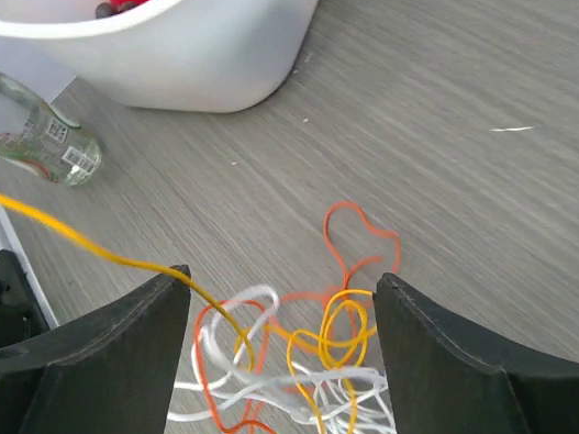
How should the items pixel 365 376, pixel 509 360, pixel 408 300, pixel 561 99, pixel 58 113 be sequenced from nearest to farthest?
1. pixel 509 360
2. pixel 408 300
3. pixel 365 376
4. pixel 561 99
5. pixel 58 113

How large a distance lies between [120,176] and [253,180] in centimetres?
15.0

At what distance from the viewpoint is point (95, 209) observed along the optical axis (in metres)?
0.422

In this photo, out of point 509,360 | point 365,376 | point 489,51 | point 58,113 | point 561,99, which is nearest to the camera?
point 509,360

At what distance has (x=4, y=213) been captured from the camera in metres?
0.469

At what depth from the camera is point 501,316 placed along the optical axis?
0.862 feet

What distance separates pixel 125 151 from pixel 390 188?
27.2cm

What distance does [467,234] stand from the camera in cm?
28.8

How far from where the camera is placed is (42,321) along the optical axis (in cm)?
38.8

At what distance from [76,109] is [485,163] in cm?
43.3

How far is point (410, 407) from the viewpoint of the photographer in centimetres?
10.5

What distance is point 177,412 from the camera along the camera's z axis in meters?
0.315

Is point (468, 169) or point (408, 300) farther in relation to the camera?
point (468, 169)

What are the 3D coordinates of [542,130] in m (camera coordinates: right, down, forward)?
(0.174, -0.060, 0.296)

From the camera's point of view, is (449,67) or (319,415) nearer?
(319,415)

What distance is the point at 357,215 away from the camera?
1.054 feet

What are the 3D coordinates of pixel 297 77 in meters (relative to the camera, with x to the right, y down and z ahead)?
(0.007, -0.126, 0.391)

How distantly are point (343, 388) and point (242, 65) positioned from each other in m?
0.248

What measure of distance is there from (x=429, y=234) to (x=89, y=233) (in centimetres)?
31.2

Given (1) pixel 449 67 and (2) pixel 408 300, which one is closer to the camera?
(2) pixel 408 300

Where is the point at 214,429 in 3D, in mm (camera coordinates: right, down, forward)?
(-53, 151, 300)

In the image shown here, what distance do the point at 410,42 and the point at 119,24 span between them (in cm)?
22.8

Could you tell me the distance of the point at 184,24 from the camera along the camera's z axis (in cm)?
27.9
